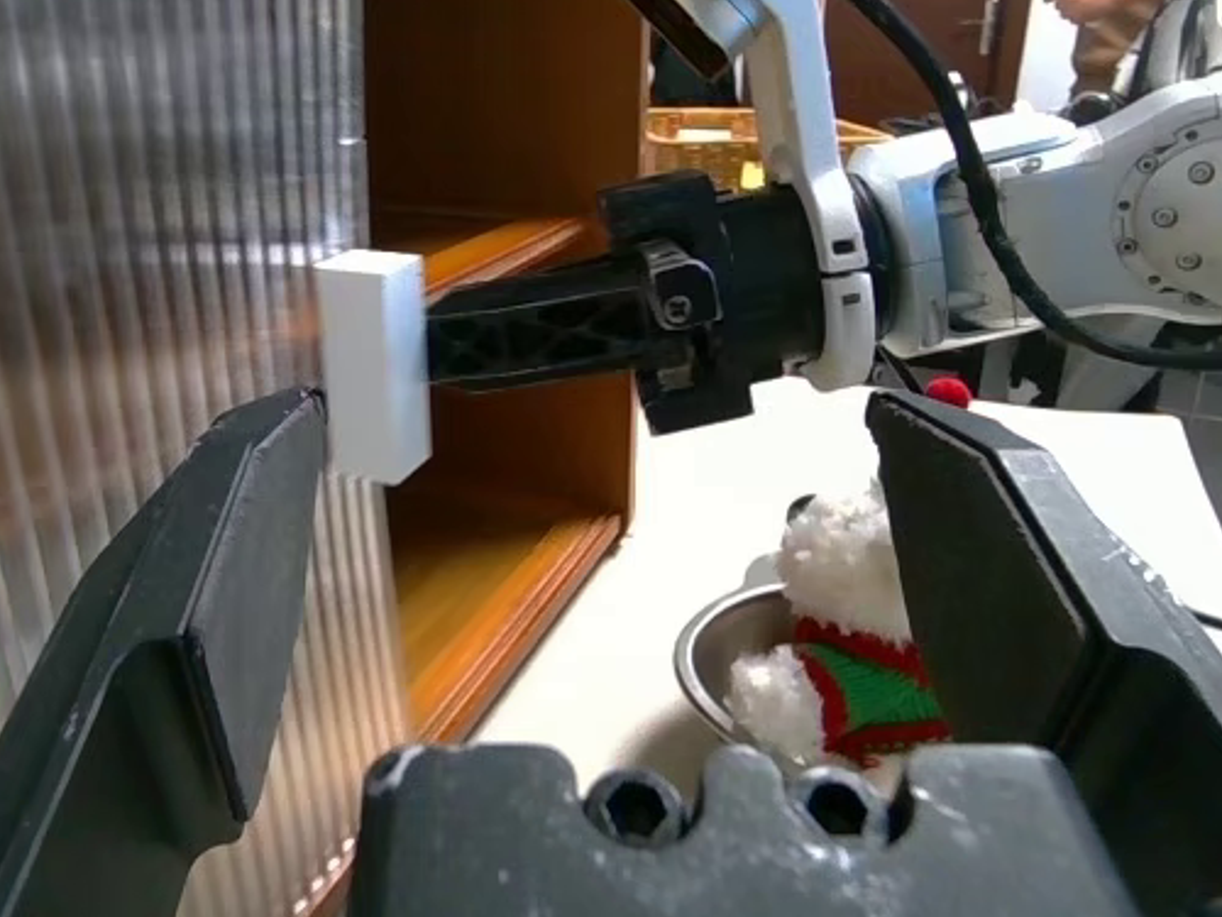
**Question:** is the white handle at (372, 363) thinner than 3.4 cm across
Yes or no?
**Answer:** Yes.

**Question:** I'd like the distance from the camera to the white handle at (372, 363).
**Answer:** Approx. 21.3 cm.

